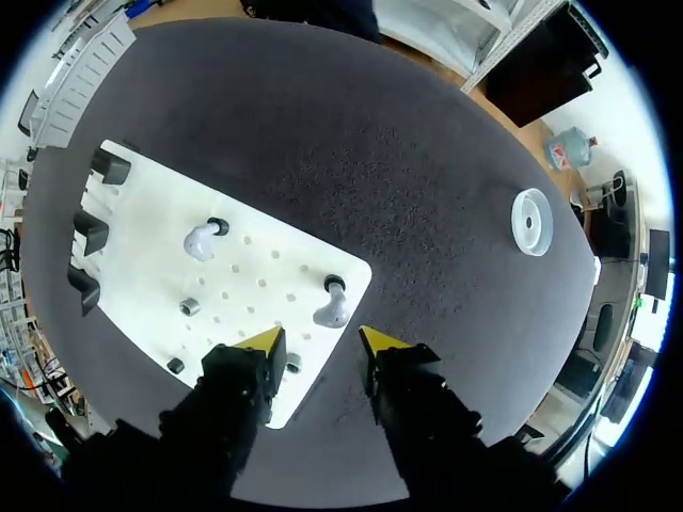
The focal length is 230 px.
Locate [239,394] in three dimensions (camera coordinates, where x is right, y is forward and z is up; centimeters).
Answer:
(-3.0, 6.1, -4.9)

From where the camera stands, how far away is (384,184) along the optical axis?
144 millimetres

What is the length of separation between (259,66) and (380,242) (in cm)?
17.6

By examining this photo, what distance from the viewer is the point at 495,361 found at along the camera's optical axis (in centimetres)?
15.3

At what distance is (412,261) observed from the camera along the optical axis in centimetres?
14.6

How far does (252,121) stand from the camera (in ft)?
0.46

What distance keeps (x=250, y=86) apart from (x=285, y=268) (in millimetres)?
146

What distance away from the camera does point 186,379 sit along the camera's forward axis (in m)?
0.14

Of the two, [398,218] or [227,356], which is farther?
[398,218]

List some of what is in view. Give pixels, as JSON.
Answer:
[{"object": "white round disc", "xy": [529, 221]}]

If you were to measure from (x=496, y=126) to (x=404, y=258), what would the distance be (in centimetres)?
16.2

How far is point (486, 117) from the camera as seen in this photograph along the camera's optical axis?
0.14 m

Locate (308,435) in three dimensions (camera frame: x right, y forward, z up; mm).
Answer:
(-17, 150, -167)

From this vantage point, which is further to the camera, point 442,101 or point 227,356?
point 442,101

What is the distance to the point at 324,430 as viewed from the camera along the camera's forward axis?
5.91 inches

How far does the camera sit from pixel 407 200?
144 mm

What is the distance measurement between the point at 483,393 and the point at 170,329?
0.975ft
